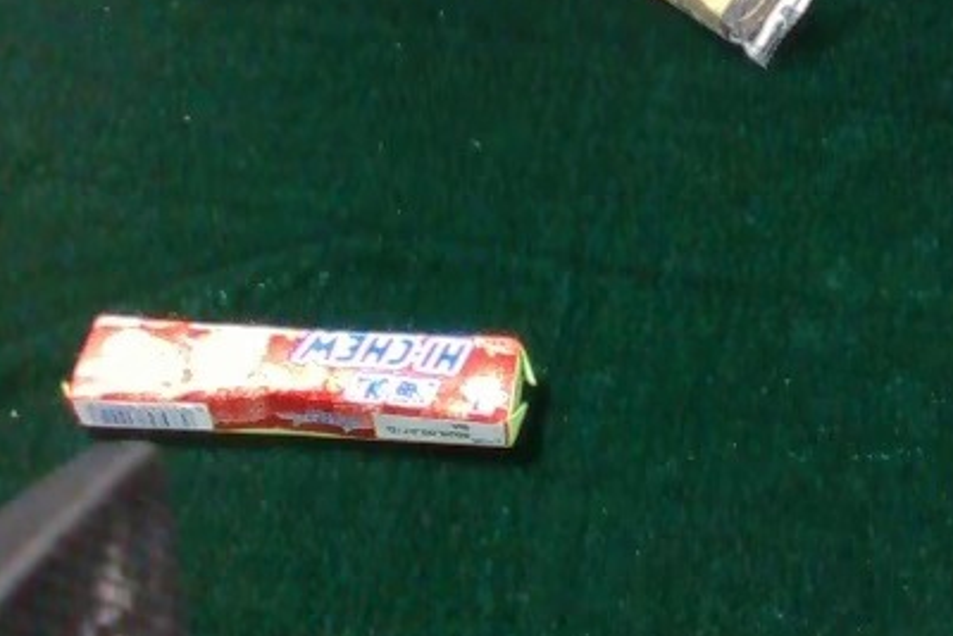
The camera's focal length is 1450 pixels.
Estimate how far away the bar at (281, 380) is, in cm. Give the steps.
Real size ≈ 13.0 cm
Endpoints: (73, 370), (527, 392)
Size in the image = sqrt((527 - 73)^2 + (392 - 370)^2) = 455 px
Depth = focal length * real size / size in the image = 1450 * 13.0 / 455 = 41.4 cm
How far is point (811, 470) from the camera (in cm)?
42.9
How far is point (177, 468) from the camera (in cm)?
41.9
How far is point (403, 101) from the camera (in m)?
0.521
